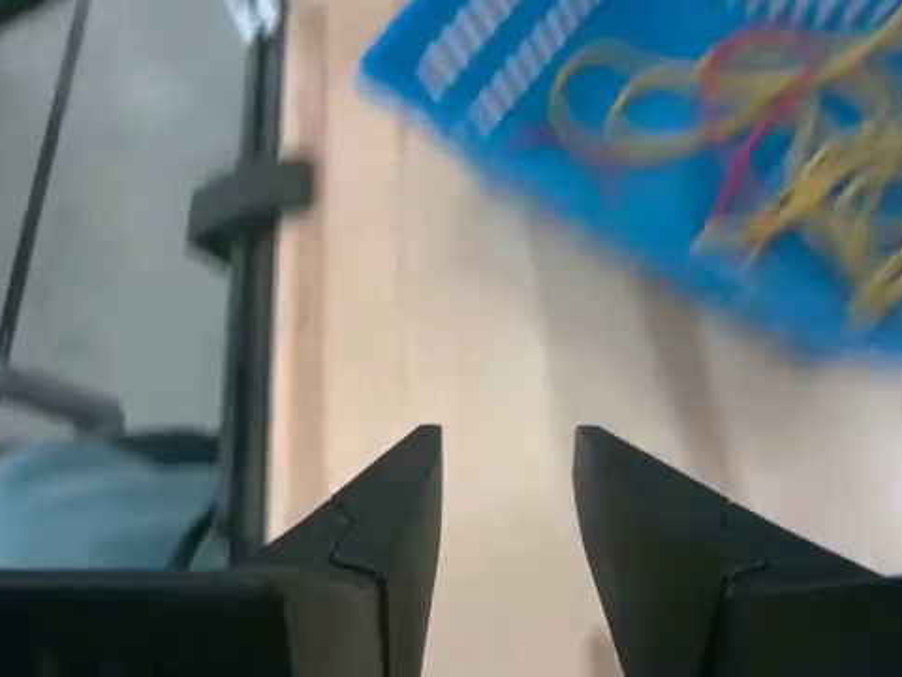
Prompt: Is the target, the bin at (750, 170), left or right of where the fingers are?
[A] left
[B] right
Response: [B] right

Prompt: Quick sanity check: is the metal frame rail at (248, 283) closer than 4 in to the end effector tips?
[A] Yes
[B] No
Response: [B] No

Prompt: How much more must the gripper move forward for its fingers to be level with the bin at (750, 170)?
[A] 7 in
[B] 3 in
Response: [B] 3 in

